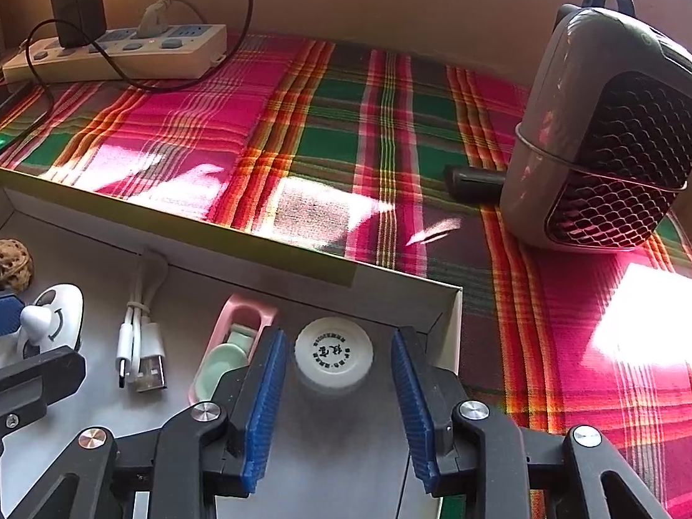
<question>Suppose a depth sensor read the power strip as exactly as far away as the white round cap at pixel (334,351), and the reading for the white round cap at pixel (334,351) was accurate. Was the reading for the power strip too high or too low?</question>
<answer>Too low.</answer>
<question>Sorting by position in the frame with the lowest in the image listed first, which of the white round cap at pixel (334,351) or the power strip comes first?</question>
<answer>The white round cap.</answer>
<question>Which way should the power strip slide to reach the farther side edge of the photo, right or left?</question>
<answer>Right.</answer>
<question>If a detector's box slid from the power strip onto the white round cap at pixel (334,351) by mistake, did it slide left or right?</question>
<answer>Right.</answer>
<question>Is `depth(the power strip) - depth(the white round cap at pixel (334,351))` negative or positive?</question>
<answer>Positive.</answer>
